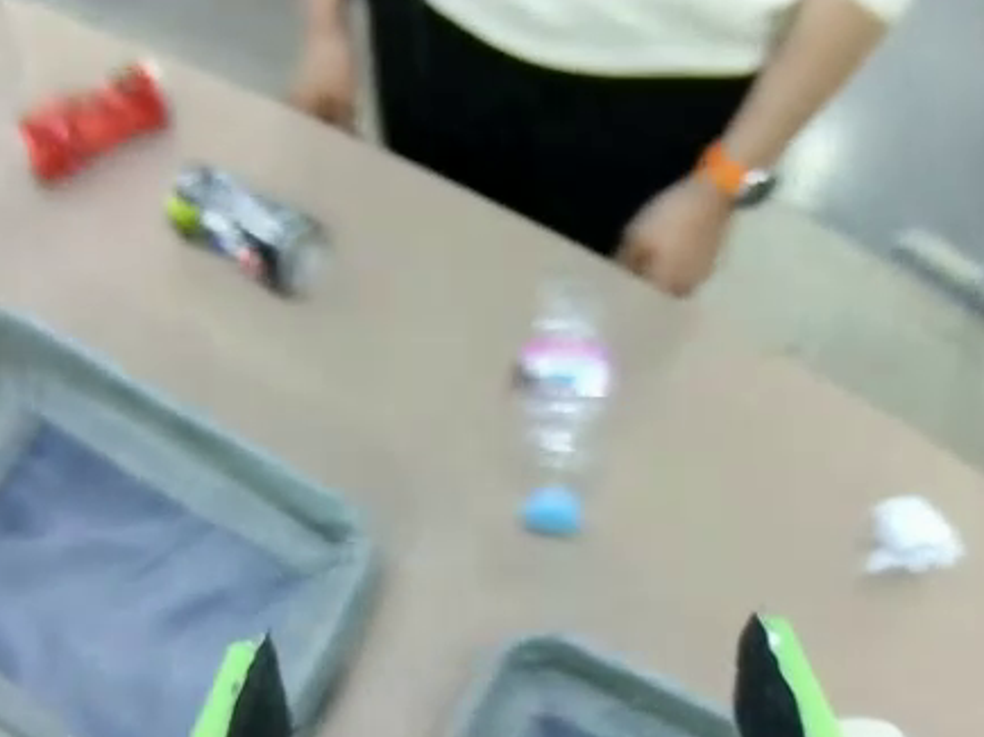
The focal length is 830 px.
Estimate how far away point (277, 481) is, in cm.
44.6
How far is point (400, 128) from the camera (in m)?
0.763
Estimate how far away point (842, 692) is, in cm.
47.8
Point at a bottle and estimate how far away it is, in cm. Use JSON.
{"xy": [565, 368], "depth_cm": 50.3}
